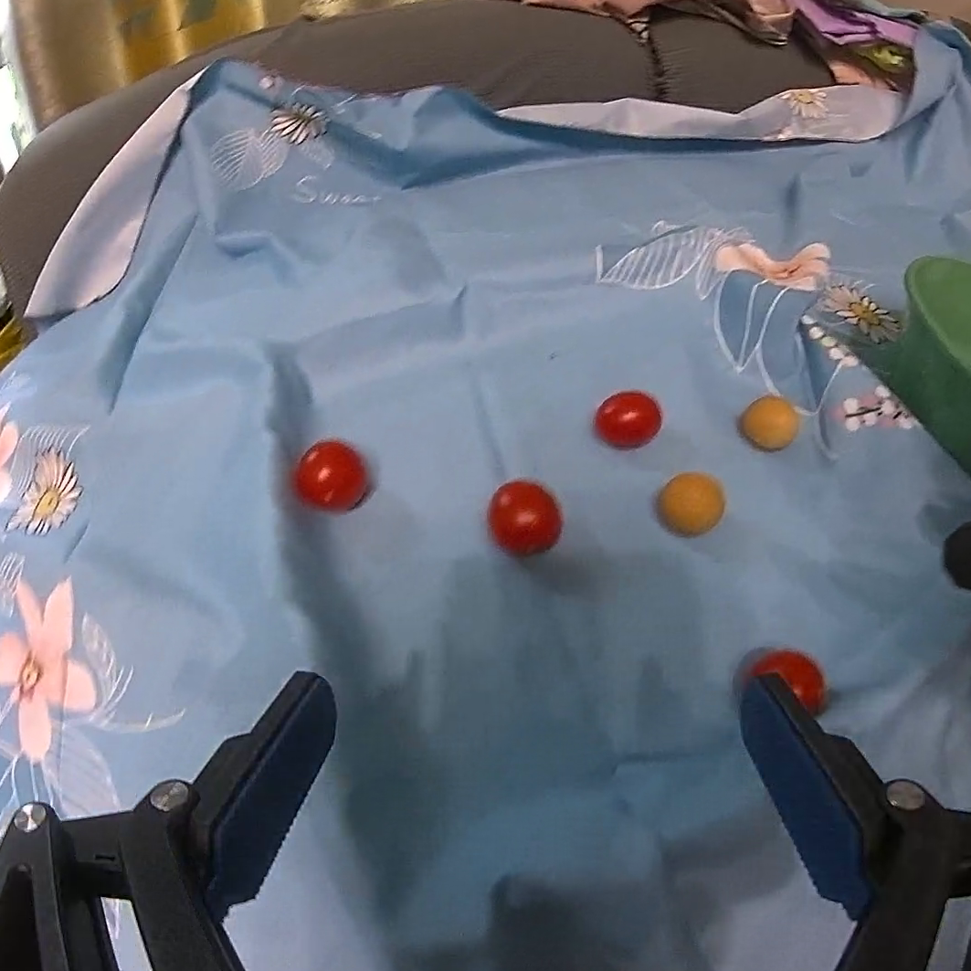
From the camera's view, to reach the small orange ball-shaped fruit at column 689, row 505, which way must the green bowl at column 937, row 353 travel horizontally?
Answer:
Left
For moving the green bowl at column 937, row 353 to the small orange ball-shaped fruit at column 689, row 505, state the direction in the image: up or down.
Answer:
Down
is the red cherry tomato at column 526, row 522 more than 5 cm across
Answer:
No
